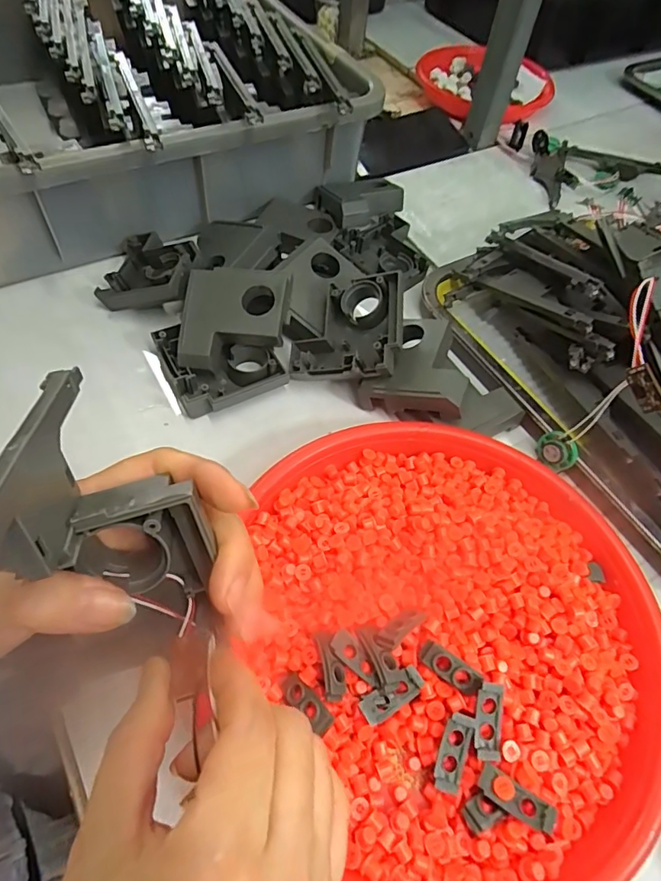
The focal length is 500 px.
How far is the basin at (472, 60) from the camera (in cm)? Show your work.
Opposite edges: (416, 81), (555, 89)
Actual size: about 18.4 cm
Apparent size = sqrt((555 - 416)^2 + (89 - 81)^2) = 139 px
Depth = focal length * actual size / apparent size = 500 * 18.4 / 139 = 66.2 cm
